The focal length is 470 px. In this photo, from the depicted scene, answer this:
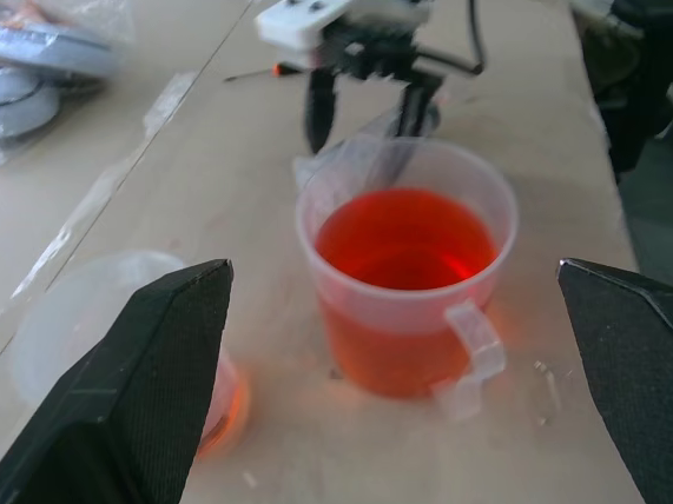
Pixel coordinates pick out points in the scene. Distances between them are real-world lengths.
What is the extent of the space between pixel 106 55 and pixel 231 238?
0.892ft

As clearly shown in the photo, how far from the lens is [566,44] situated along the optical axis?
51.0 centimetres

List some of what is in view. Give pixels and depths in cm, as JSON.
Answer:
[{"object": "orange-handled screwdriver", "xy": [258, 73], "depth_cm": 45.9}]

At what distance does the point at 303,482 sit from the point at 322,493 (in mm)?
10

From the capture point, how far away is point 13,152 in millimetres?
412

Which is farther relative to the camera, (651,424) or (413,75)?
(413,75)

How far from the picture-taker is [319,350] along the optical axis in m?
0.26

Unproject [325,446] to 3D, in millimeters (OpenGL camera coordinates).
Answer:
(-5, -94, -224)

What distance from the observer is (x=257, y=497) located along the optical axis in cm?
21.4

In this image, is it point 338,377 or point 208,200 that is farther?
point 208,200

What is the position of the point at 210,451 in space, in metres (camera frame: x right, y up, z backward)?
(-0.061, -0.098, -0.228)

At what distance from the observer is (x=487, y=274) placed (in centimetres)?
18.6

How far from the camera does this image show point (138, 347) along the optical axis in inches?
2.49

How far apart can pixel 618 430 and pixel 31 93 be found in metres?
0.48

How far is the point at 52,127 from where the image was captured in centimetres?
43.1

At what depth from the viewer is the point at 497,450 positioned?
0.696 ft

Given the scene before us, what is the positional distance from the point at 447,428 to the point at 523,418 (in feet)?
0.12

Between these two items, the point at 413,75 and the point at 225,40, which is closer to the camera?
the point at 413,75
